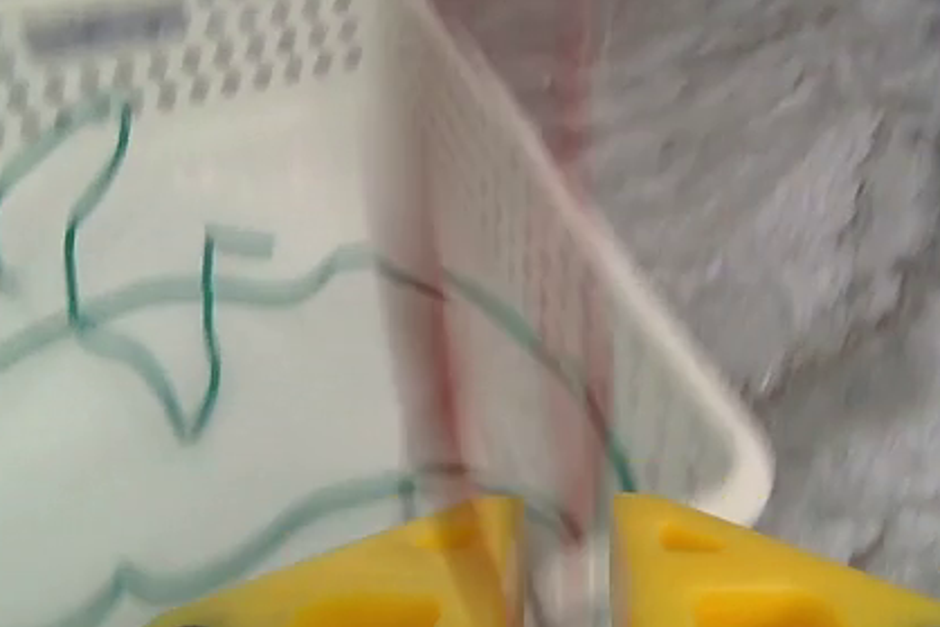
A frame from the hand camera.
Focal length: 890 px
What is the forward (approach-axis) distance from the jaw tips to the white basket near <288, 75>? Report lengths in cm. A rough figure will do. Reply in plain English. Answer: To be level with the white basket near <288, 75>, the gripper must still advance 35 centimetres.
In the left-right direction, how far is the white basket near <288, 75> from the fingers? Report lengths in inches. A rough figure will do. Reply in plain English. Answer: The side-to-side move that centers the gripper on the white basket near <288, 75> is 5 inches left.
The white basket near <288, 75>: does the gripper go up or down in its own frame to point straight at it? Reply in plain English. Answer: For pointing at the white basket near <288, 75>, the required vertical shift in the gripper frame is down.
